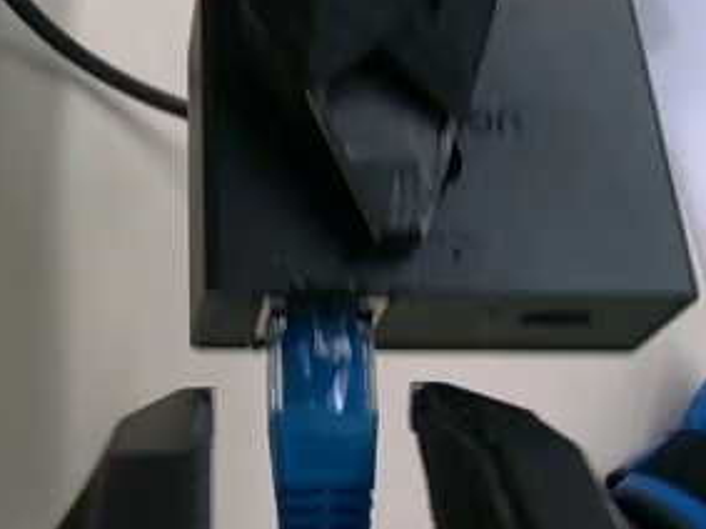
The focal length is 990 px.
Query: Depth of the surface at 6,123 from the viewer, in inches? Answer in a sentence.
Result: The surface at 6,123 is at a depth of 9 inches.
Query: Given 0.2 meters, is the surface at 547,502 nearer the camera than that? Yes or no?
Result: yes
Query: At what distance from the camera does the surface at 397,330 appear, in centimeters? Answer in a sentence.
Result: The surface at 397,330 is at a depth of 11 centimeters.
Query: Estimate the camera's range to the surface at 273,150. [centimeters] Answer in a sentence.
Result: From where the picture was taken, the surface at 273,150 is about 11 centimeters away.
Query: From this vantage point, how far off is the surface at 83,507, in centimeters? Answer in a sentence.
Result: Measured from the camera, the surface at 83,507 is 7 centimeters away.
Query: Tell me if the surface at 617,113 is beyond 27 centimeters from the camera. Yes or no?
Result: no
